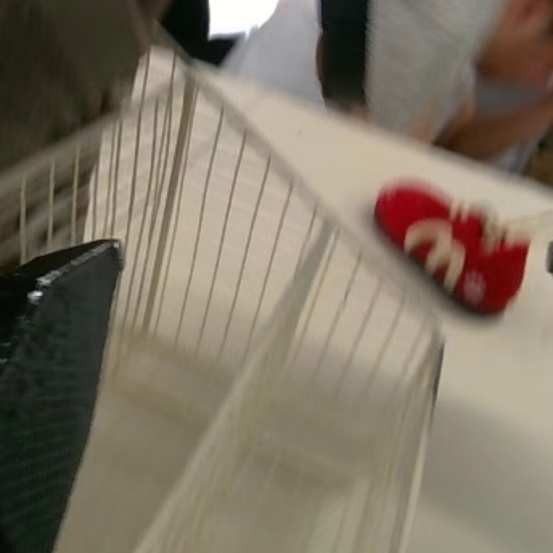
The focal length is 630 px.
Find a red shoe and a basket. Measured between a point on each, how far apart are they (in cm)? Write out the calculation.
Red shoe: pixel (460, 245), depth ≈ 49.1 cm
Basket: pixel (253, 458), depth ≈ 33.4 cm
Offset across the image ≈ 19.0 cm
Depth offset = 49.1 − 33.4 = 15.7 cm
Total distance = √(offset across the image² + depth offset²) = √(19.0² + 15.7²) = 24.6 cm
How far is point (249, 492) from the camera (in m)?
0.318
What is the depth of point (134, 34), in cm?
17.1
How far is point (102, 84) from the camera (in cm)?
17.8
